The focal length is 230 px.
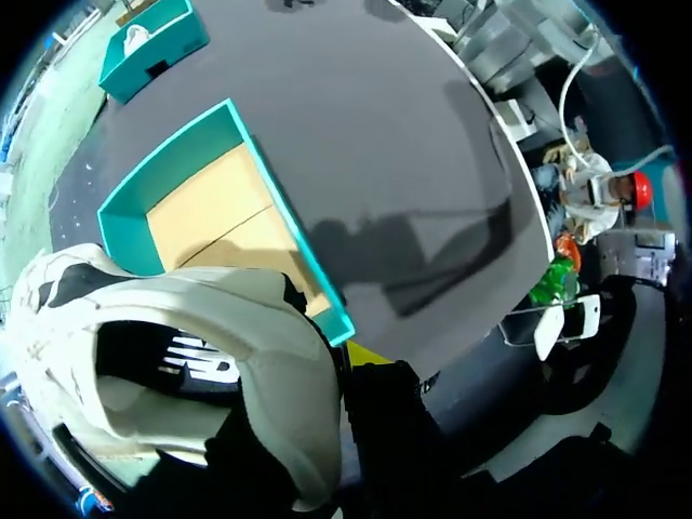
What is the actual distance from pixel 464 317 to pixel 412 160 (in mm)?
363

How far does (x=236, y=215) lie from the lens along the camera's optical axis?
1.247 feet

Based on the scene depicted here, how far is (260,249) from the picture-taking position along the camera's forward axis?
1.280ft

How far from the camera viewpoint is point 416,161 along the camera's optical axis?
41.7 centimetres

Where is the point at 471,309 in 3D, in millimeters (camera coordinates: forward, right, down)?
(455, 312, 121)

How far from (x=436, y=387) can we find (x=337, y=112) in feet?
5.40

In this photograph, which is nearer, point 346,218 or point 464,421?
point 346,218

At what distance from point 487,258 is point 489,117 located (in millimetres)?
394

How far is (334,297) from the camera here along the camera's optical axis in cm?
27.7

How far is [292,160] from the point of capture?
391mm

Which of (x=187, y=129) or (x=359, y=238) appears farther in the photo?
(x=359, y=238)

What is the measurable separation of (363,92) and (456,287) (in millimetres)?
467

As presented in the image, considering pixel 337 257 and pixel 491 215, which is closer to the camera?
pixel 337 257

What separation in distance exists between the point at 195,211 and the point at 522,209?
778mm

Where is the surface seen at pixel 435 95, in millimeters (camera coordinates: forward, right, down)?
(414, 237, -392)

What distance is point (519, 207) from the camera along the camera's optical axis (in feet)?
1.50

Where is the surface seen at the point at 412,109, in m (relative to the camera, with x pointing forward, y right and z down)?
(0.410, 0.167, -0.327)

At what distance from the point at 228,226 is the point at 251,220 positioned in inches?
1.78

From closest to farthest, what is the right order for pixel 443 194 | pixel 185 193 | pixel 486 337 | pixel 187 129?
pixel 187 129 < pixel 185 193 < pixel 443 194 < pixel 486 337

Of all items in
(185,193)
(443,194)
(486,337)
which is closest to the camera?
(185,193)

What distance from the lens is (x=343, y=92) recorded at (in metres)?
0.39

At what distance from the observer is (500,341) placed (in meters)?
1.35

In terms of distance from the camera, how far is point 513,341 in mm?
1355
